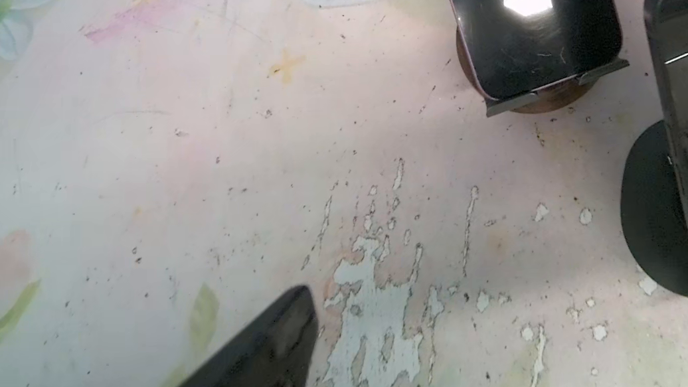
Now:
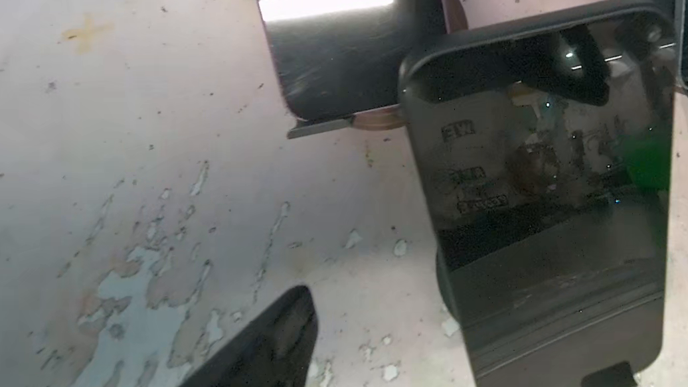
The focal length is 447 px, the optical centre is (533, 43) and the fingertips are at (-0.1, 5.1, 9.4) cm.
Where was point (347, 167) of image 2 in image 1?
[522, 149]
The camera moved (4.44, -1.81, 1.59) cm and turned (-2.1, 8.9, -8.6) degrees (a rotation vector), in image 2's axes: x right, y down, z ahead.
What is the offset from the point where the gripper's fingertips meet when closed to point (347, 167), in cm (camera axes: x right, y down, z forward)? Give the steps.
Match in image 1: (522, 149)
Lens distortion: small
Without the rotation = (522, 149) rotated by (2.1, -8.9, 8.6) degrees = (437, 126)
Disparity in x = 437 - 347 = 90 px
Pixels from centre = 437 - 533 = -96 px
Depth = (focal length * move right - pixels from centre * move ahead) / disparity = (447 * 4.44 - (-96) * 1.59) / 90 = (1984.68 - (-152.64)) / 90 = 2137.32 / 90 = 23.7 cm
Right of the camera: about -9.8 cm
Down from the camera: about 6.1 cm
From the fingertips = (right, down, depth) - fingertips = (-9.8, 6.1, 23.7) - (-0.1, 5.1, 9.4) = (-9.7, 1.0, 14.3) cm
Between the fingers? no
